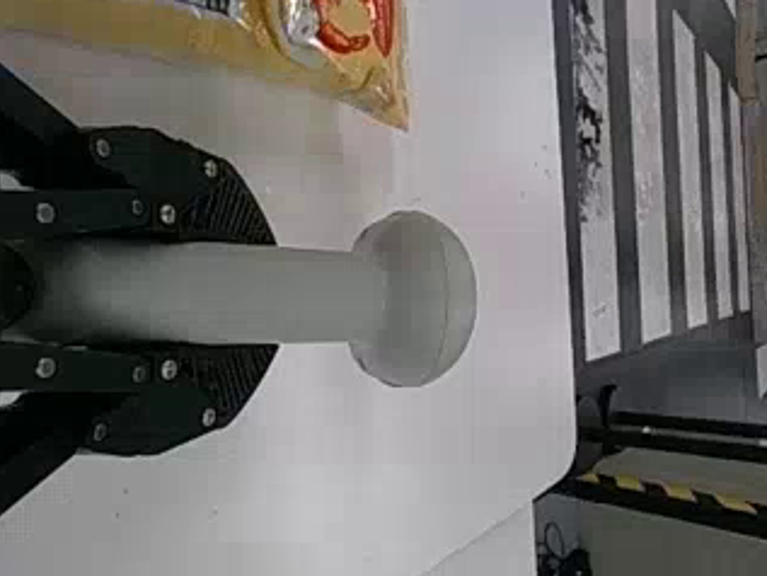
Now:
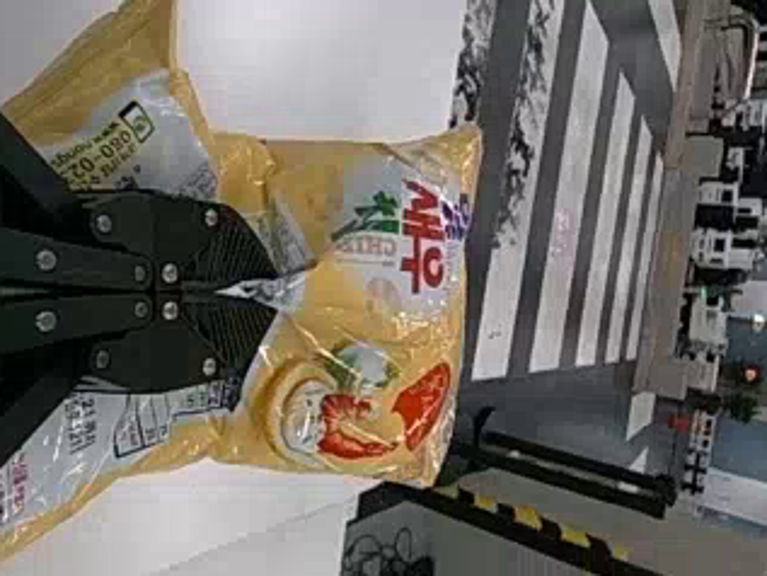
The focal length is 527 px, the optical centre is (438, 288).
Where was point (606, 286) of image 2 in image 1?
[704, 239]
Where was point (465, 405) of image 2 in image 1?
[585, 387]
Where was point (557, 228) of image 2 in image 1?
[640, 188]
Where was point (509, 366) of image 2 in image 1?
[621, 340]
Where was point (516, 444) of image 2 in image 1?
[647, 419]
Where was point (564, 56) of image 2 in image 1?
[613, 10]
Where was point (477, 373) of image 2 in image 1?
[591, 353]
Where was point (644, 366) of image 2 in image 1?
[762, 316]
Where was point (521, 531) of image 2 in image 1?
[680, 507]
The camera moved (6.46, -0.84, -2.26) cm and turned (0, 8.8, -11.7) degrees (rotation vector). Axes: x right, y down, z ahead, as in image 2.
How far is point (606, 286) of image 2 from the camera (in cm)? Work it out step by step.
In image 1: (704, 239)
Lens distortion: small
Without the rotation = (704, 239) rotated by (0, -8.8, 11.7) degrees = (614, 286)
Shift in x = 614 - 606 = 8 px, too small to triangulate
Depth by eye ≈ 434.3 cm
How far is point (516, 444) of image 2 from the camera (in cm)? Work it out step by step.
In image 1: (647, 419)
Lens distortion: small
Without the rotation = (647, 419) rotated by (0, -8.8, 11.7) degrees = (530, 443)
Shift in x = 530 - 516 = 14 px
Pixels from centre = 530 - 438 = 92 px
Depth = (focal length · move right - pixels from centre · move ahead) / shift = (527 · 6.46 - 92 · (-2.26)) / 14 = (3404.42 - (-207.92)) / 14 = 3612.34 / 14 = 258.0 cm
